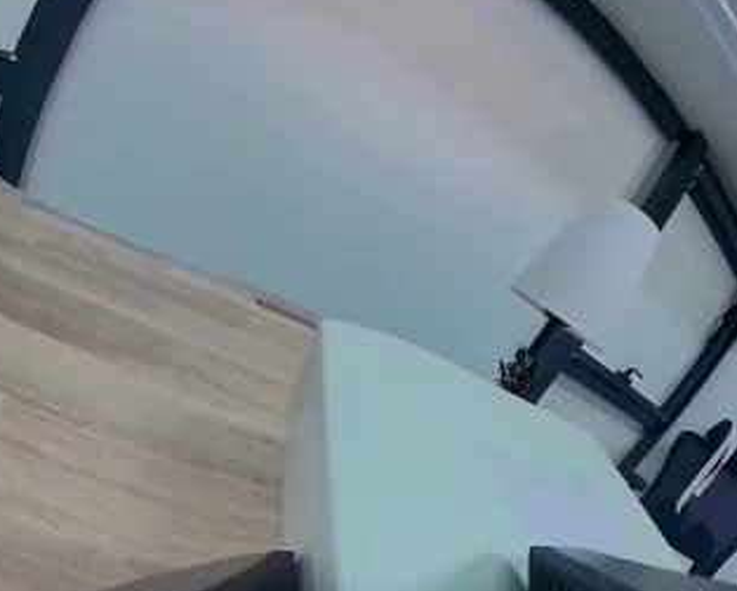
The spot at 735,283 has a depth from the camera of 106.8 cm.
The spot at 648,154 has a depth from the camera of 90.6 cm.
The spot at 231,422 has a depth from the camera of 26.6 cm.
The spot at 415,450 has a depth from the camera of 9.9 cm.
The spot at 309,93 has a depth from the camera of 78.9 cm.
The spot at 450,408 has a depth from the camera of 12.2 cm.
